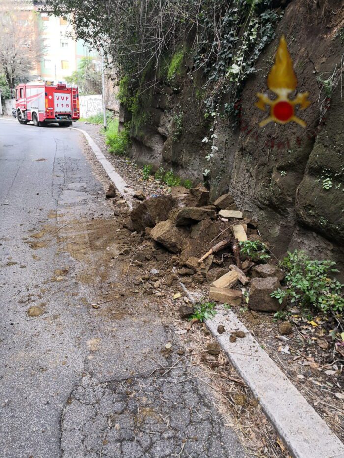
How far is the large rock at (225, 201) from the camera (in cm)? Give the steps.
Opposite edges: (216, 207), (232, 196)
Actual span ≈ 30.5 cm
Span in the image = √((232 − 216)² + (207 − 196)²) = 19 px
Focal length ≈ 330 px
Distance = focal length × actual span ÷ span in the image = 330 × 30.5 ÷ 19 = 529.7 cm
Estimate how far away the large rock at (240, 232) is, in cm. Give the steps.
Opposite edges: (237, 224), (242, 241)
Actual span ≈ 23.9 cm
Span in the image = √((242 − 237)² + (241 − 224)²) = 18 px
Distance = focal length × actual span ÷ span in the image = 330 × 23.9 ÷ 18 = 438.2 cm
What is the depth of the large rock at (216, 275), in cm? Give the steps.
Opposite edges: (206, 281), (225, 267)
Actual span ≈ 28.4 cm
Span in the image = √((225 − 206)² + (281 − 267)²) = 24 px
Distance = focal length × actual span ÷ span in the image = 330 × 28.4 ÷ 24 = 390.5 cm
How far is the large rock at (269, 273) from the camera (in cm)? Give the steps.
Opposite edges: (252, 269), (284, 274)
Actual span ≈ 35.8 cm
Span in the image = √((284 − 252)² + (274 − 269)²) = 32 px
Distance = focal length × actual span ÷ span in the image = 330 × 35.8 ÷ 32 = 369.2 cm
